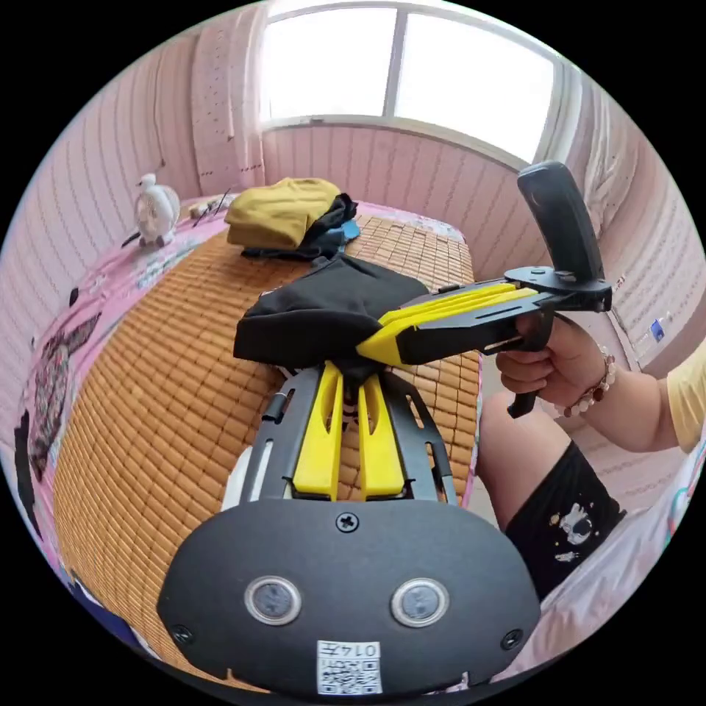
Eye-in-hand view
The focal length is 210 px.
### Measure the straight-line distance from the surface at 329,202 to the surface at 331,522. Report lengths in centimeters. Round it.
Around 53 cm.

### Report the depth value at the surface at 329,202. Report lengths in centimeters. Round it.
Around 39 cm.

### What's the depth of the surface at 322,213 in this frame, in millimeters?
Around 377 mm.

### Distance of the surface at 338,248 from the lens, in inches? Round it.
Around 16 in.

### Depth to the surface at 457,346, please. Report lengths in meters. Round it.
Around 0.08 m.

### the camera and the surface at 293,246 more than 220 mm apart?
Yep.

